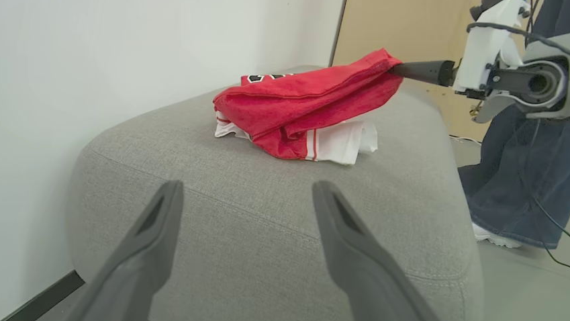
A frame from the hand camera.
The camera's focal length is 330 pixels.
**Estimate the camera's range to the point at (236, 242).**
34.3 centimeters

**Quick one: depth of the point at (238, 99)?**
36.9 centimeters

**I'd like the distance from the camera to the point at (223, 219).**
34.8 centimeters

**From this vantage point, how far off is the point at (274, 145)?**
38.1 centimeters

**Camera distance of the point at (48, 287)?**
52.7 centimeters

**Does the gap between the lens and the point at (173, 7) exceed 28 centimeters?**
yes

**Length of the straight line joining the point at (223, 219) and the point at (27, 305)?**
41.9 centimeters

